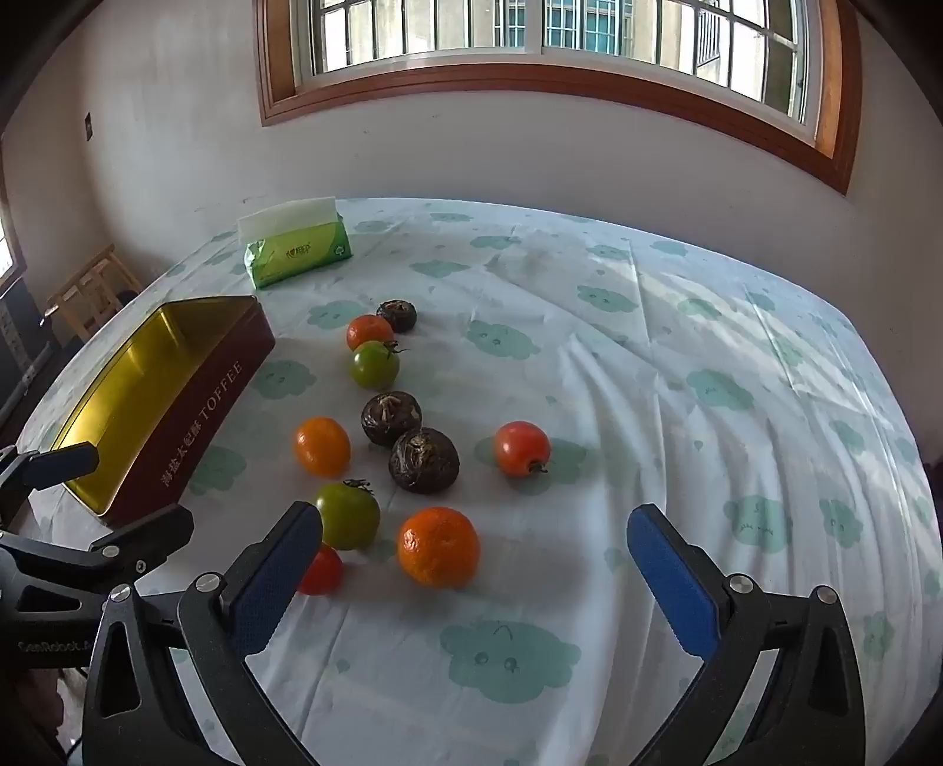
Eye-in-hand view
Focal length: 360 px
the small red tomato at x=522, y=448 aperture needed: 3.2 cm
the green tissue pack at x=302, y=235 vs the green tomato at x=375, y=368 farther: the green tissue pack
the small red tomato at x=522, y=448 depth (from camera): 20.0 cm
